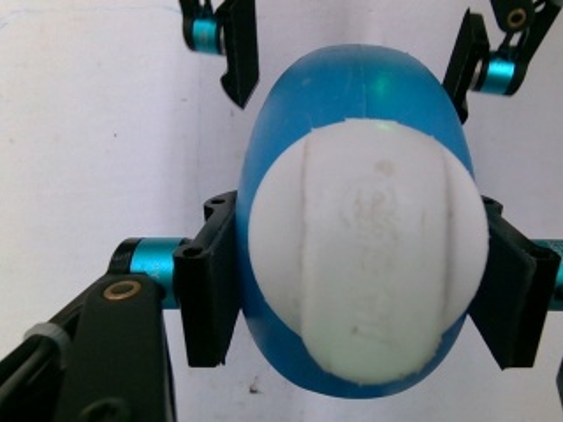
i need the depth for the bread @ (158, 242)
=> Bread not found.
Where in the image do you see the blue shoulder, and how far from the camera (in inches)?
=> (356, 92), 3.1 inches
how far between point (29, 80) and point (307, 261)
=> 13.6 inches.
